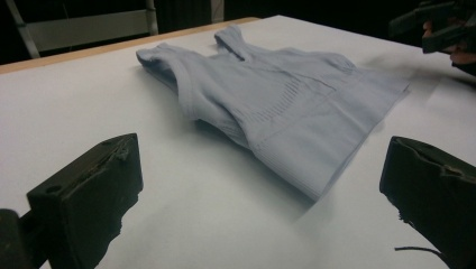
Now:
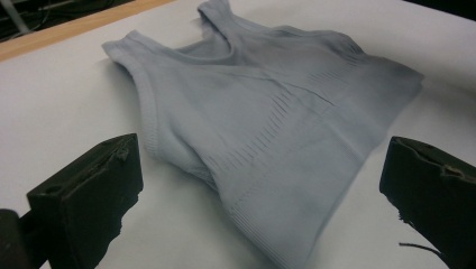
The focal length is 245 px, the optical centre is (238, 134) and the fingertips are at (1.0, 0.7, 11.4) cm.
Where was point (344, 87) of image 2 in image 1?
[343, 84]
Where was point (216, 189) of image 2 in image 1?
[240, 143]
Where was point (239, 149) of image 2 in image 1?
[260, 111]
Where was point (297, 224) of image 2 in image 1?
[315, 164]
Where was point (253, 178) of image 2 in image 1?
[274, 129]
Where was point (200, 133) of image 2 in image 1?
[227, 97]
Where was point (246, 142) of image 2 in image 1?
[265, 108]
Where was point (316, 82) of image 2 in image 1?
[319, 78]
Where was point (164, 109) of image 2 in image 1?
[197, 80]
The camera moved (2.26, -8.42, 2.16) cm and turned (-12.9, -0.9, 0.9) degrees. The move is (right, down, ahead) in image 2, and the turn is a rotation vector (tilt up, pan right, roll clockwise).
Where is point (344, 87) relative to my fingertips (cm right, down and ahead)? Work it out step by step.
In image 1: (343, 84)
Lens distortion: small
Without the rotation = (343, 84) rotated by (12.9, 0.9, -0.9) degrees = (355, 20)
Shift in y = 20 − 87 = -67 px
Pixels from centre = 20 − 134 = -114 px
Depth = (focal length × move down − pixels from centre × move ahead) ÷ shift = (245 × (-8.42) − (-114) × 2.16) ÷ (-67) = (-2062.9 − (-246.24)) ÷ (-67) = -1816.66 ÷ (-67) = 27.1 cm
Right of the camera = (x − centre x) × depth ÷ focal length = (344 − 238) × 27.1 ÷ 245 = 11.7 cm
Down from the camera = (y − centre y) × depth ÷ focal length = (87 − 134) × 27.1 ÷ 245 = -5.2 cm
Offset = (right, down, depth) − fingertips = (11.7, -5.2, 27.1) − (1.0, 0.7, 11.4) = (10.7, -5.9, 15.7) cm
If I closed now, would that point be between the fingertips? no
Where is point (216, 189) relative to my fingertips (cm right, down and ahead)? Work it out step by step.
In image 1: (240, 143)
Lens distortion: small
Without the rotation = (240, 143) rotated by (12.9, 0.9, -0.9) degrees = (244, 87)
Shift in y = 87 − 189 = -102 px
Pixels from centre = 87 − 134 = -47 px
Depth = (focal length × move down − pixels from centre × move ahead) ÷ shift = (245 × (-8.42) − (-47) × 2.16) ÷ (-102) = (-2062.9 − (-101.52)) ÷ (-102) = -1961.38 ÷ (-102) = 19.2 cm
Right of the camera = (x − centre x) × depth ÷ focal length = (216 − 238) × 19.2 ÷ 245 = -1.7 cm
Down from the camera = (y − centre y) × depth ÷ focal length = (189 − 134) × 19.2 ÷ 245 = 4.3 cm
Offset = (right, down, depth) − fingertips = (-1.7, 4.3, 19.2) − (1.0, 0.7, 11.4) = (-2.7, 3.6, 7.8) cm
If I closed now, would that point be between the fingertips? no
